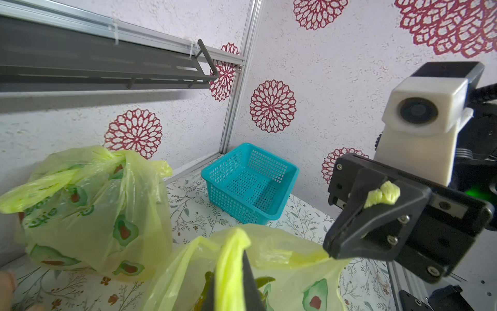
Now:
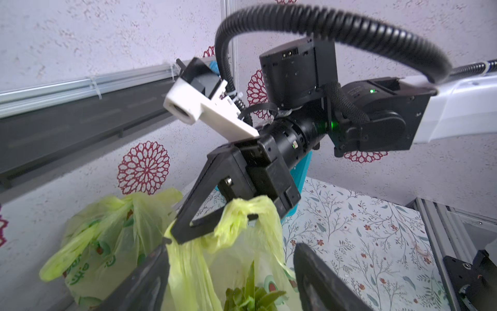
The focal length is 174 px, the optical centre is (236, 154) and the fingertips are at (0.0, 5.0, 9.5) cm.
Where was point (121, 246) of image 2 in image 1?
[103, 198]
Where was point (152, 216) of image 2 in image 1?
[143, 176]
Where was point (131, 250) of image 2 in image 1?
[113, 205]
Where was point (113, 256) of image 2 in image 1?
[91, 206]
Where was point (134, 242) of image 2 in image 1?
[119, 197]
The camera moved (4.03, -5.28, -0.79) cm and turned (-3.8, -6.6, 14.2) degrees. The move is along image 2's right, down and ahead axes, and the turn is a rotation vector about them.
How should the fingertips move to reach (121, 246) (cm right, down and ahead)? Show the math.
In image 1: (103, 198)
Lens distortion: small, but non-square pixels can throw off triangulation
Depth: about 25.5 cm
Right of the camera: about -16.8 cm
Down from the camera: about 12.7 cm
Offset = (right, down, depth) - fingertips = (-16.8, 12.7, 25.5) - (0.0, 5.0, 9.5) = (-16.8, 7.7, 16.0) cm
Is that point where the fingertips would close? no
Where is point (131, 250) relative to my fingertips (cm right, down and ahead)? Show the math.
In image 1: (113, 205)
Lens distortion: small, but non-square pixels can throw off triangulation
Depth: about 25.8 cm
Right of the camera: about -15.5 cm
Down from the camera: about 13.4 cm
Offset = (right, down, depth) - fingertips = (-15.5, 13.4, 25.8) - (0.0, 5.0, 9.5) = (-15.5, 8.4, 16.3) cm
Is that point where the fingertips would close? no
